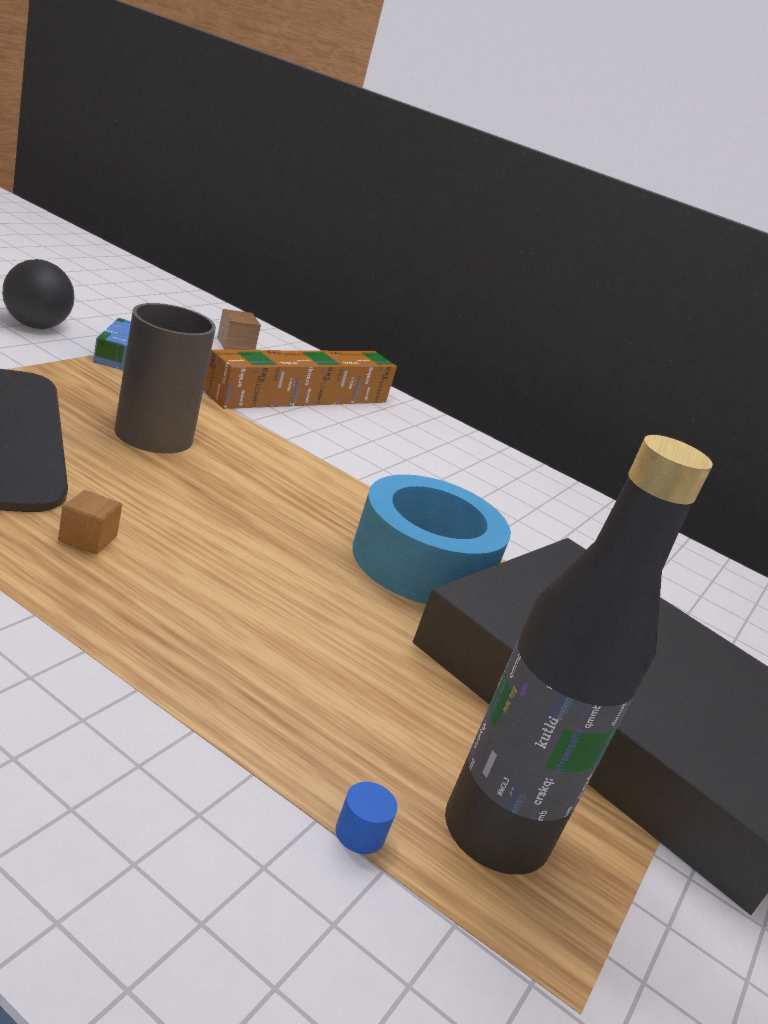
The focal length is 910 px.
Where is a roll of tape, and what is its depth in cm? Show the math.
Pixel: (417, 550)
Edges: (360, 518), (496, 563)
Apparent span = √((496 - 360)² + (563 - 518)²) = 143 px
True span ≈ 10.6 cm
Distance from the camera = focal length · true span / apparent span = 910 · 10.6 / 143 = 67.5 cm
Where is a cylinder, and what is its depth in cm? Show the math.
Pixel: (366, 817)
Edges: (353, 850), (379, 785)
Apparent span = √((379 - 353)² + (850 - 785)²) = 70 px
True span ≈ 3.3 cm
Distance from the camera = focal length · true span / apparent span = 910 · 3.3 / 70 = 42.9 cm
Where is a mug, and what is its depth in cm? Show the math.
Pixel: (163, 377)
Edges: (148, 450), (176, 306)
Apparent span = √((176 - 148)² + (450 - 306)²) = 147 px
True span ≈ 12.3 cm
Distance from the camera = focal length · true span / apparent span = 910 · 12.3 / 147 = 76.1 cm
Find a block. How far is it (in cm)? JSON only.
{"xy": [238, 330], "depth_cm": 99.0}
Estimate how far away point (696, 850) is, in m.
0.50
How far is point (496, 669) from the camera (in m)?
0.57
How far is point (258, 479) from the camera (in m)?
0.76
